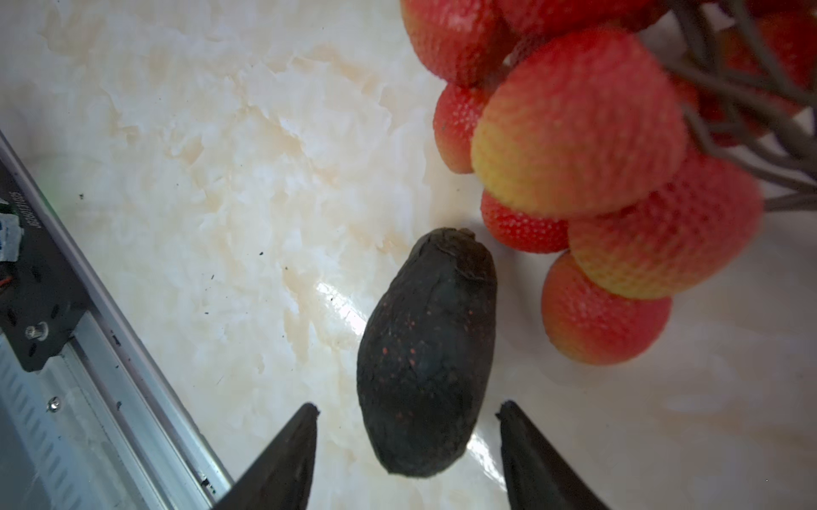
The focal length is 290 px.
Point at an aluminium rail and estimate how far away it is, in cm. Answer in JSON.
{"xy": [110, 353], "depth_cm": 20.0}
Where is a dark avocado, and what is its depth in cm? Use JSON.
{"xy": [427, 353], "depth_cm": 9.3}
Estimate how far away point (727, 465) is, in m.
0.11
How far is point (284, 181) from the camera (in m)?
0.17
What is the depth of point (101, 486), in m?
0.19
